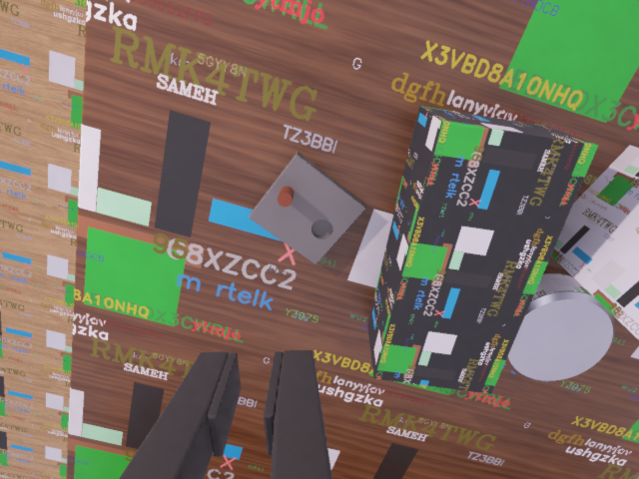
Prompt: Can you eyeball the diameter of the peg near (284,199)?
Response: 1.0 cm

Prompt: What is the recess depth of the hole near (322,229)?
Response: 0.6 cm

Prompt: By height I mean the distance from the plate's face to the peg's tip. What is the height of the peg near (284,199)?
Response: 1.5 cm

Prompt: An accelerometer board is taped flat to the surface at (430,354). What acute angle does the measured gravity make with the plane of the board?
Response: 90 degrees

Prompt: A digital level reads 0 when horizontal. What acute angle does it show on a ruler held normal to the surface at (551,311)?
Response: 90 degrees

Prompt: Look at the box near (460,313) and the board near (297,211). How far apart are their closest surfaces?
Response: 2.2 cm

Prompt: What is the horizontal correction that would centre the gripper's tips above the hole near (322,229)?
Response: 5.3 cm

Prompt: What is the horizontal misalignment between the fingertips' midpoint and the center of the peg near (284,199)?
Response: 2.8 cm

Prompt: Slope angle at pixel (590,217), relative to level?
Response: 90 degrees

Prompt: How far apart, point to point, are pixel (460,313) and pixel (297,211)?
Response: 13.3 cm

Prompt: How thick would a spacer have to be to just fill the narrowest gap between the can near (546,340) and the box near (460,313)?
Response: 1.0 cm

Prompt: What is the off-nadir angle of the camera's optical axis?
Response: 25 degrees

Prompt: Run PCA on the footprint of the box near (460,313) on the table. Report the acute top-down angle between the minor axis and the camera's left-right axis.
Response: 4 degrees

